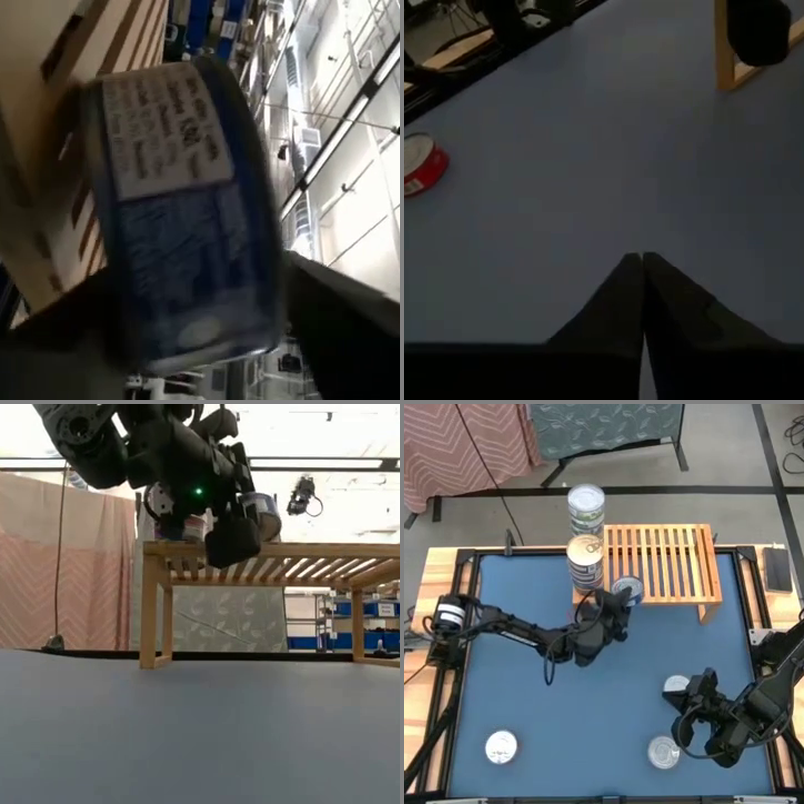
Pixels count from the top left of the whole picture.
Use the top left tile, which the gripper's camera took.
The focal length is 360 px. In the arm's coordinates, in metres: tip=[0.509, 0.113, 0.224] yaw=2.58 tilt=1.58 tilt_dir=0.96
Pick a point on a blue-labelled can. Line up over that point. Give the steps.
Blue-labelled can: at (187, 211)
Going straight down, the gripper lands at: (50, 228)
Gap right in the picture ≈ 0.026 m
Gap up in the picture ≈ 0.026 m
Picture right, in the arm's axes = (cos(yaw), sin(yaw)) = (cos(2.58), sin(2.58)) = (-0.846, 0.533)
Picture up, in the arm's axes = (-sin(yaw), cos(yaw)) = (-0.533, -0.846)
Move = gap right × picture right + gap up × picture up = 0.026 × (-0.846, 0.533) + 0.026 × (-0.533, -0.846) = (-0.036, -0.008) m
Target = tip + move = (0.509, 0.113) + (-0.036, -0.008) = (0.473, 0.105) m
Distance to move = √((-0.036)² + (-0.008)²) = 0.037 m
Lined up already (within 0.02 m)? 0.037 ≥ 0.02, so no
